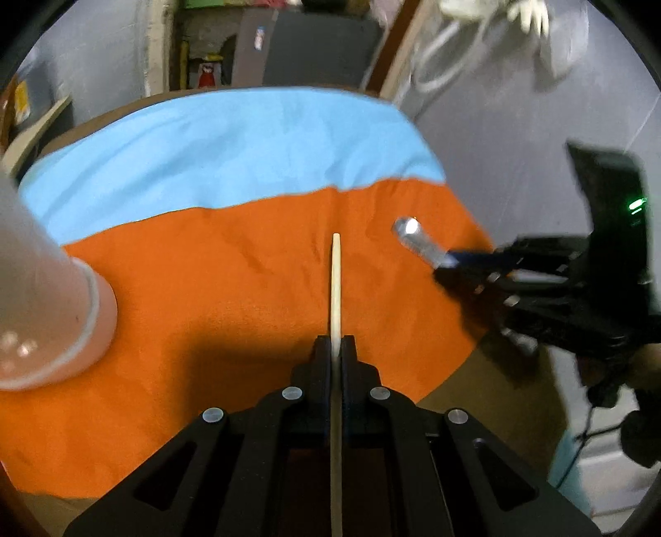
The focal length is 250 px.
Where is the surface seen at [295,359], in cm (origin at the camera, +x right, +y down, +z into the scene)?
(-1.9, 4.2, 12.6)

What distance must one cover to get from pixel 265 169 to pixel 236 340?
13.3 centimetres

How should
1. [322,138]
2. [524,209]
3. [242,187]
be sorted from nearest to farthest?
1. [242,187]
2. [322,138]
3. [524,209]

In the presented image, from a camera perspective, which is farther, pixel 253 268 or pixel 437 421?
pixel 253 268

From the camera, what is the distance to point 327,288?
5.94 inches

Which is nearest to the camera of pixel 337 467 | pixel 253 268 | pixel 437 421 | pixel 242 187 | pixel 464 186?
pixel 437 421

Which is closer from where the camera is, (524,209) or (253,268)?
(253,268)

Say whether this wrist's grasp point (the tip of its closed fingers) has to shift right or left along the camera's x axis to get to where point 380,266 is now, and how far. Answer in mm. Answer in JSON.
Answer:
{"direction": "right", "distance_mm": 33}

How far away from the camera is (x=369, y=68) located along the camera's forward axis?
862mm

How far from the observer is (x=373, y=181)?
0.214 m

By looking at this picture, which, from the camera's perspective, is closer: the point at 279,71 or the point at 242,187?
the point at 242,187

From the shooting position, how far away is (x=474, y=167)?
2.120 ft

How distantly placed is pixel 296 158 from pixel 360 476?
0.226 metres

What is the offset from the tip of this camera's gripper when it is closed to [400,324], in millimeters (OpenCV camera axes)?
(42, -7, 20)

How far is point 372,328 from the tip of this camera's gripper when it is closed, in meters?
0.028

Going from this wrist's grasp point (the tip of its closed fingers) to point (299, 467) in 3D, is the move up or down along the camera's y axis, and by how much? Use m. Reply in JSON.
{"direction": "down", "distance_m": 0.055}

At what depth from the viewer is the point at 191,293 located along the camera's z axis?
0.127 metres

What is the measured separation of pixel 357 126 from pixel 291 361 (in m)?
0.241

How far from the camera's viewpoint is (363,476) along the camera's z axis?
3.77 inches

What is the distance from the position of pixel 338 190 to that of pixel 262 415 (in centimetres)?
17.4

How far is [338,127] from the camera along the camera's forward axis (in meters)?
0.228

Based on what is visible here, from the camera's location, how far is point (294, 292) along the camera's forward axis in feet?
0.474

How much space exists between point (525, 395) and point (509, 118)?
71.5 cm

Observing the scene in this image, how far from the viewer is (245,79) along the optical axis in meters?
0.883

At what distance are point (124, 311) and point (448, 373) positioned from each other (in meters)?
0.200

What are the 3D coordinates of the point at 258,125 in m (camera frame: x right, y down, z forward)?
(-0.067, -0.140, 0.195)

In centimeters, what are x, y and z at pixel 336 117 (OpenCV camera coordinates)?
(0.5, -17.4, 23.3)
